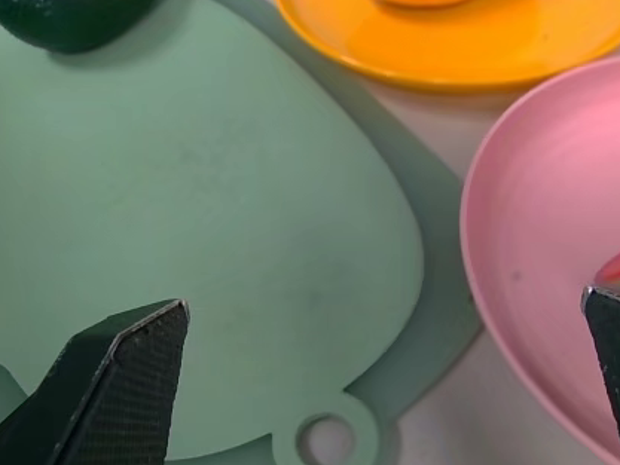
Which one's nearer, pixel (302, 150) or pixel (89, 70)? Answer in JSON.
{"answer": "pixel (302, 150)"}
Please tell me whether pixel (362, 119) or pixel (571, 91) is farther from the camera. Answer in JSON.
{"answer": "pixel (362, 119)"}
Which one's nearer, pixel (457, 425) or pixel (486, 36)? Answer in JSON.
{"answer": "pixel (457, 425)"}
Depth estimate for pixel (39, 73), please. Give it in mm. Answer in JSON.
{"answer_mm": 322}
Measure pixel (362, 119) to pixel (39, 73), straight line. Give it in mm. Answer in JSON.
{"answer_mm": 177}
